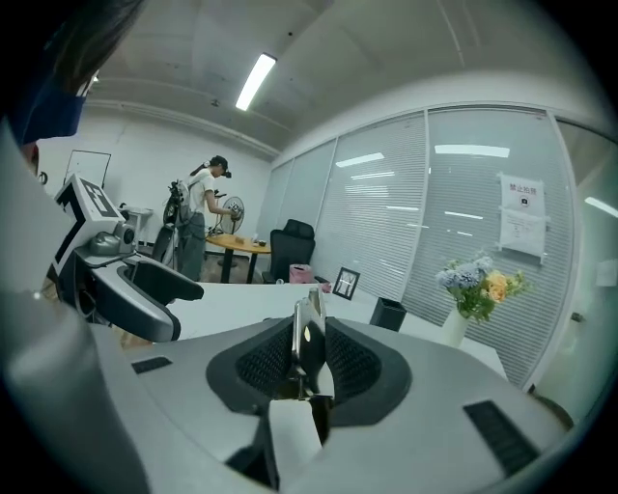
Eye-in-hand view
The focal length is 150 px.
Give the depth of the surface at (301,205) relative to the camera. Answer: 2015 millimetres from the camera.
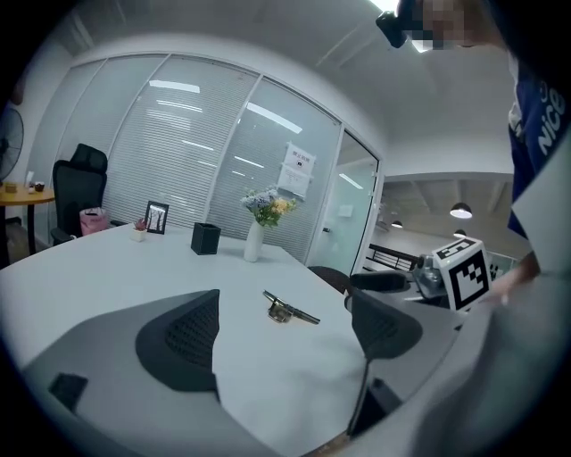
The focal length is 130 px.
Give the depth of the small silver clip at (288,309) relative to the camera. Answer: 290 millimetres from the camera.
